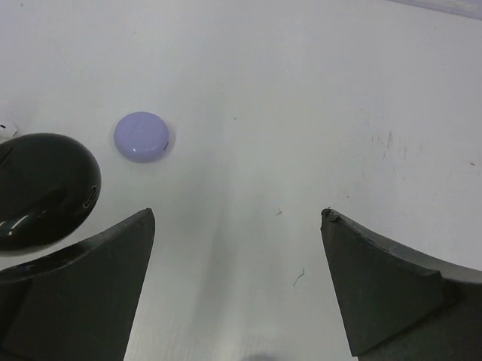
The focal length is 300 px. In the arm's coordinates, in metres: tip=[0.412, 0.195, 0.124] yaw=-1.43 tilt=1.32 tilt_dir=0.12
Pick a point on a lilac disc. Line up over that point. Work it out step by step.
Lilac disc: at (141, 133)
Spot straight below the gripper: (224, 255)
Gap right in the image ≈ -0.078 m
Gap up in the image ≈ 0.102 m
Image right, in the arm's axes = (cos(yaw), sin(yaw)) = (cos(-1.43), sin(-1.43)) = (0.140, -0.990)
Image up, in the arm's axes = (-sin(yaw), cos(yaw)) = (0.990, 0.140)
Move = gap right × image right + gap up × image up = -0.078 × (0.140, -0.990) + 0.102 × (0.990, 0.140) = (0.090, 0.091) m
Goal = tip + move = (0.412, 0.195) + (0.090, 0.091) = (0.502, 0.286) m
Length of the move = √(0.090² + 0.091²) = 0.128 m
Lined up to begin with (within 0.02 m)? 0.128 ≥ 0.02, so no
